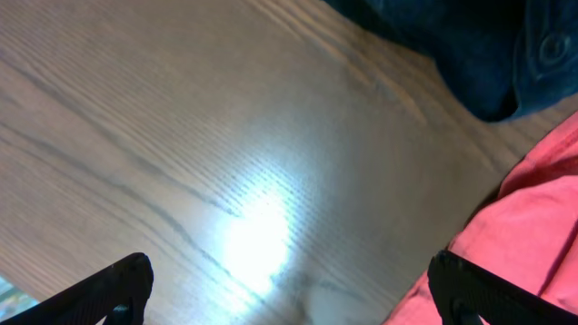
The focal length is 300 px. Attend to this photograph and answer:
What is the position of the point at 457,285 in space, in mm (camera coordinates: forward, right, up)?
(80, 46, -34)

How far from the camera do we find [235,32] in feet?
0.93

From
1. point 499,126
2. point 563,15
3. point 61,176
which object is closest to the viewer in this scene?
point 563,15

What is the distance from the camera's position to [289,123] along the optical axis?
291 mm

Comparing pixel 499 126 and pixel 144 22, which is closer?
pixel 499 126

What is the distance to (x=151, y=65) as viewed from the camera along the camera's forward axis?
0.30m

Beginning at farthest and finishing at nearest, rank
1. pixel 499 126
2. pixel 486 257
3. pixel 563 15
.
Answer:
pixel 486 257 → pixel 499 126 → pixel 563 15

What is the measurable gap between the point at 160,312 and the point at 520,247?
1.315ft

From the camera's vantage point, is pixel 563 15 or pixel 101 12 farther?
pixel 101 12

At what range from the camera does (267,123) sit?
0.967ft

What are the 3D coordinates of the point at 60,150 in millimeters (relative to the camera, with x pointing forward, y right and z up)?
(339, -263, 14)

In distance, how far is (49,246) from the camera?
1.206 ft

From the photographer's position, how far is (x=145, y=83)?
307 millimetres

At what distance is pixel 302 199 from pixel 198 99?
0.482 ft

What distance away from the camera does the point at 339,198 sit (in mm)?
297

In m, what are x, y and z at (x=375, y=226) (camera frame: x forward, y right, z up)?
(0.297, 0.088, -0.065)

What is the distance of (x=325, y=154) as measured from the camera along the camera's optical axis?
0.29 m

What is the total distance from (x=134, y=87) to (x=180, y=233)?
0.545ft

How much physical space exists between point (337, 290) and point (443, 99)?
0.724 ft

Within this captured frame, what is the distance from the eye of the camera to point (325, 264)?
0.31m

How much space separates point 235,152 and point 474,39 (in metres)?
0.22

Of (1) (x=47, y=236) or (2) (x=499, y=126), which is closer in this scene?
(2) (x=499, y=126)

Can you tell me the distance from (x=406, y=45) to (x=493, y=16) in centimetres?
9.9
